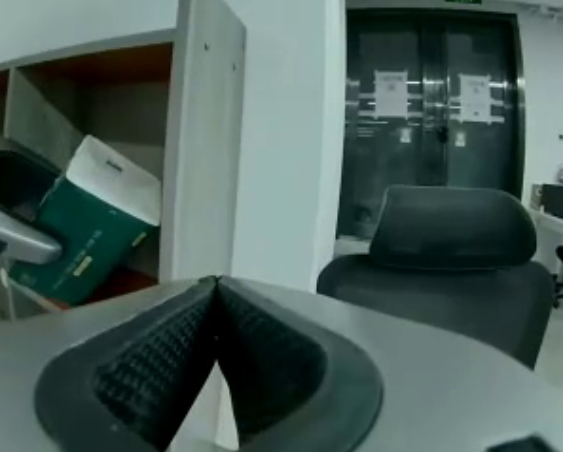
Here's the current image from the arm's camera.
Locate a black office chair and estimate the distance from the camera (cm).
(440, 266), 59.8 centimetres
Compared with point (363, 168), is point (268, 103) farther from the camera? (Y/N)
N
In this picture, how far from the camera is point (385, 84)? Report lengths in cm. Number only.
263.2
